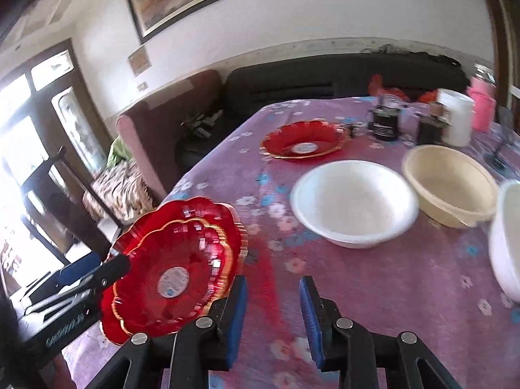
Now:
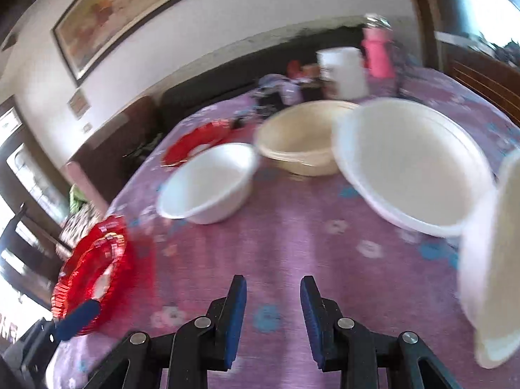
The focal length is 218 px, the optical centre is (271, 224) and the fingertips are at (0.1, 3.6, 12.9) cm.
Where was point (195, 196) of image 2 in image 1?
[333, 212]
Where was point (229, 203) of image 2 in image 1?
[387, 236]
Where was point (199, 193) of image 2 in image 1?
[337, 209]
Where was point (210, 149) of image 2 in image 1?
[344, 160]
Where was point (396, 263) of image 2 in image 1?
[496, 322]
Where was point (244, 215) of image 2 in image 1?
[386, 249]
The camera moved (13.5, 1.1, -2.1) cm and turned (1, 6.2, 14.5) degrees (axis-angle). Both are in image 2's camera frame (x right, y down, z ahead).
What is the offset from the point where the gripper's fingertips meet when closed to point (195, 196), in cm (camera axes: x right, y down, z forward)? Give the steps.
Match in image 1: (333, 212)
Lens distortion: small
Without the rotation = (333, 212) rotated by (-1, -6.2, -14.5) degrees = (304, 204)
Parallax in x = 304 - 195 = 109 px
Pixels from centre = 304 - 271 = 33 px
Depth = (focal length * move right - pixels from centre * move ahead) / parallax = (218 * 13.5 - 33 * (-2.1)) / 109 = (2943 - (-69.3)) / 109 = 3012.3 / 109 = 27.6 cm
Right of the camera: about -10.1 cm
Down from the camera: about -3.8 cm
From the fingertips = (right, down, depth) - fingertips = (-10.1, -3.8, 27.6) - (0.1, 3.6, 12.9) = (-10.2, -7.4, 14.7) cm
Between the fingers? no
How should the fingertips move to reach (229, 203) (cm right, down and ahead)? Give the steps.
Match in image 1: (387, 236)
Lens distortion: too large to triangulate
Depth: about 22.2 cm
Right of the camera = (x - centre x) * depth / focal length = (229 - 271) * 22.2 / 218 = -4.3 cm
Down from the camera = (y - centre y) * depth / focal length = (203 - 224) * 22.2 / 218 = -2.1 cm
From the fingertips = (right, down, depth) - fingertips = (-4.3, -2.1, 22.2) - (0.1, 3.6, 12.9) = (-4.4, -5.7, 9.3) cm
Between the fingers? no
